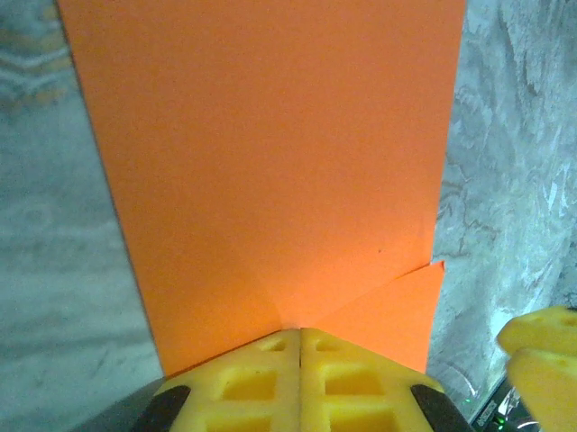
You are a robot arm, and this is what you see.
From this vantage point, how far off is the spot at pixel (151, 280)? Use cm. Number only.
6.1

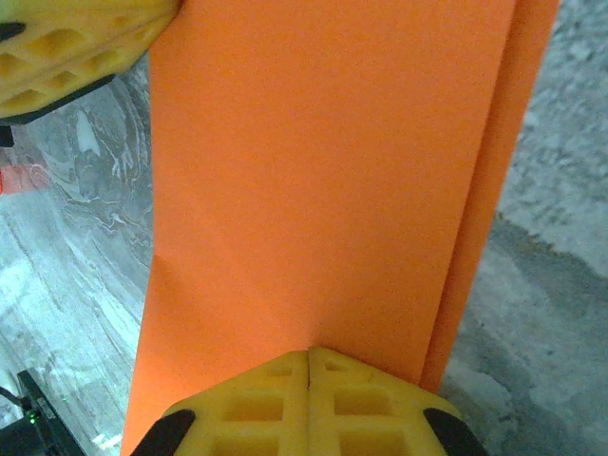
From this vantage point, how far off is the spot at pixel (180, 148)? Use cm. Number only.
10.8

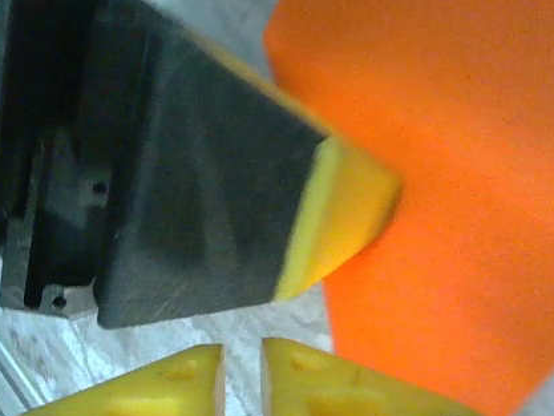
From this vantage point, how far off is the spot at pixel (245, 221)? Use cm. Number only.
9.8

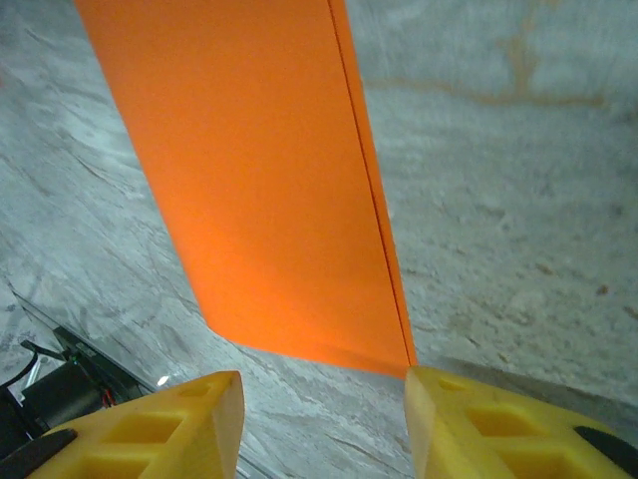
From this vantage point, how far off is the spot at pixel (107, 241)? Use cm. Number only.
21.9

